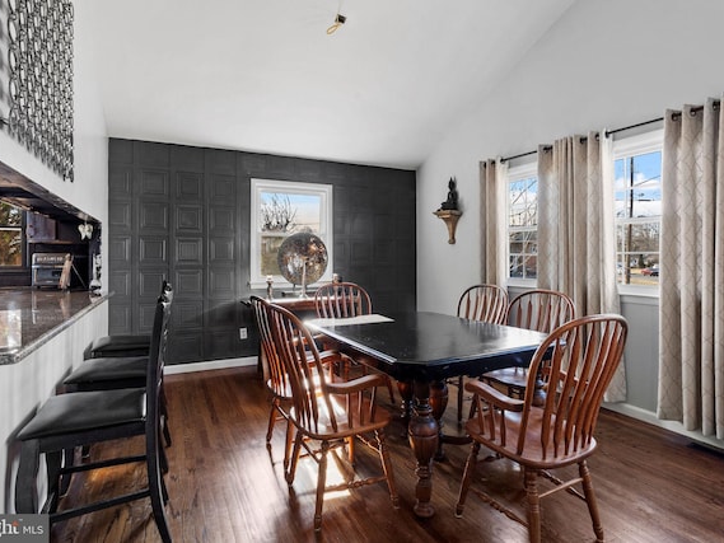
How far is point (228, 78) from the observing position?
137 inches

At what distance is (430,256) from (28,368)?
164 inches

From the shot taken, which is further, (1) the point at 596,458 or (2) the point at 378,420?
(1) the point at 596,458

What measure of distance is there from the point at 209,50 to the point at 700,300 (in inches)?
147

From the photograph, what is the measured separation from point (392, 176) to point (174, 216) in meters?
2.56

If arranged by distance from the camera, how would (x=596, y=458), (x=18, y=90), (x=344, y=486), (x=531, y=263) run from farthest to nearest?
(x=531, y=263), (x=596, y=458), (x=344, y=486), (x=18, y=90)

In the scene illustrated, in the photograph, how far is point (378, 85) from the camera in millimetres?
3838

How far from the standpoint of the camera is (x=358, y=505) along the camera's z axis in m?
1.97

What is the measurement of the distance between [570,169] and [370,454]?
258 centimetres

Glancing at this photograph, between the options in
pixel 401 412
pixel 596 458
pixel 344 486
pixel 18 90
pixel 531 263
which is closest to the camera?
pixel 18 90

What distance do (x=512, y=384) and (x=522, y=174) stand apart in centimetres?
238

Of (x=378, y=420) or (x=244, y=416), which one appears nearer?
(x=378, y=420)

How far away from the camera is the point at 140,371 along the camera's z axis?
2135 millimetres

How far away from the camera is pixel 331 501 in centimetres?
201

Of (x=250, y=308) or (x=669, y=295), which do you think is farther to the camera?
(x=250, y=308)

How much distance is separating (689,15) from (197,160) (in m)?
4.08

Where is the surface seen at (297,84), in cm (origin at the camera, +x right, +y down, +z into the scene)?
(-56, -160, 365)

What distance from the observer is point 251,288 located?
14.8 feet

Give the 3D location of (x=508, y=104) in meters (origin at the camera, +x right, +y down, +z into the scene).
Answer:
(1.38, -1.57, 3.99)

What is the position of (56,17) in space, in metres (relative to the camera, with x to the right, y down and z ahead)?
(-1.35, -1.13, 1.90)

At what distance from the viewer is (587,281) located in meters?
3.19

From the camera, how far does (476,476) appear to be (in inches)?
87.3

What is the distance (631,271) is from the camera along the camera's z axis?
123 inches
